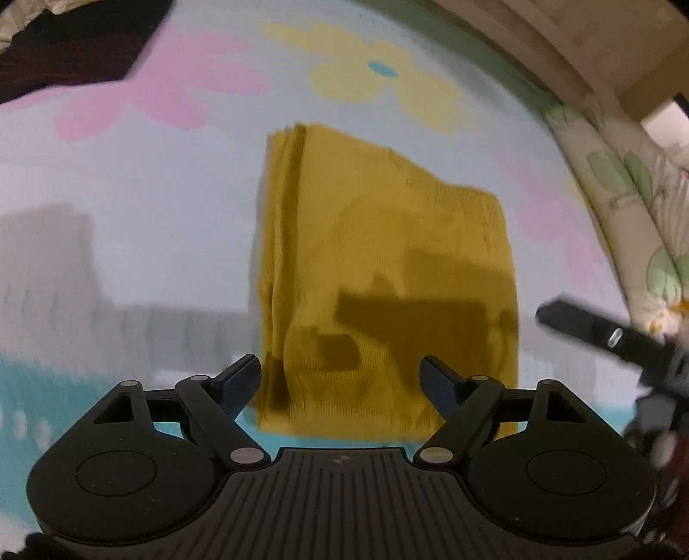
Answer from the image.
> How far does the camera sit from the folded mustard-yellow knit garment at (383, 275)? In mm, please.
Approximately 218 millimeters
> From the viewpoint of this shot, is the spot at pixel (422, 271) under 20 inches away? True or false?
True
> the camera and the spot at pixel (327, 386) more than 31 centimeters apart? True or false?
False
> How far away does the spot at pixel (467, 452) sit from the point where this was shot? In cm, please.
Approximately 6.4 centimeters
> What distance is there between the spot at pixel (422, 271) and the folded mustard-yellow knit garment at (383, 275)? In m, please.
Approximately 0.037 meters
